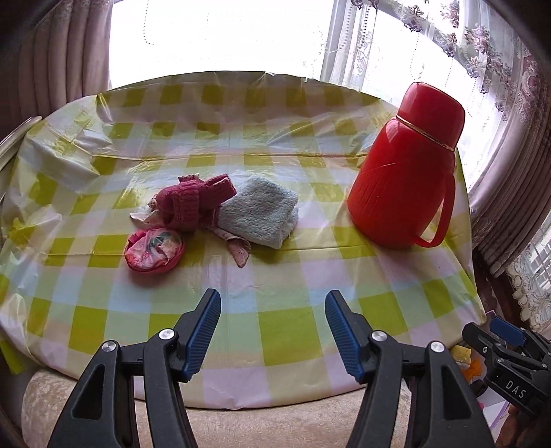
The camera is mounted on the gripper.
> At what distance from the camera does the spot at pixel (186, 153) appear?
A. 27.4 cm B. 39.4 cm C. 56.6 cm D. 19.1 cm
B
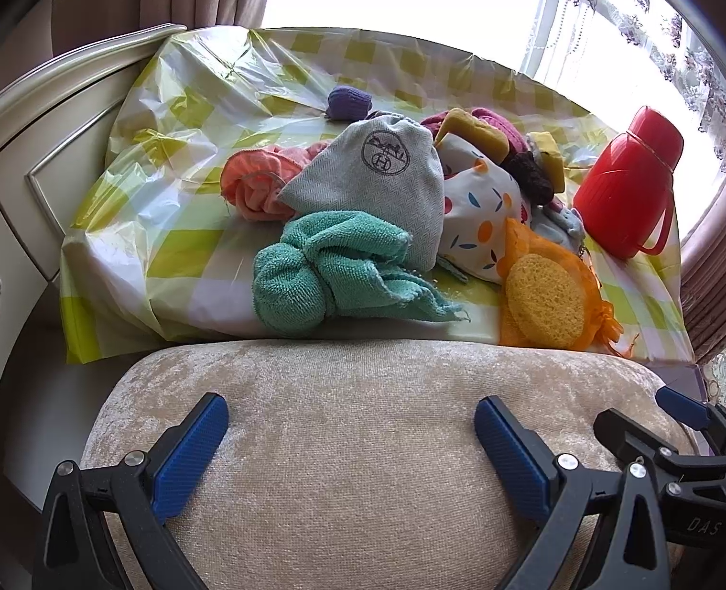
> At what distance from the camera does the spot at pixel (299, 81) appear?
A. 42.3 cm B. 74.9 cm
A
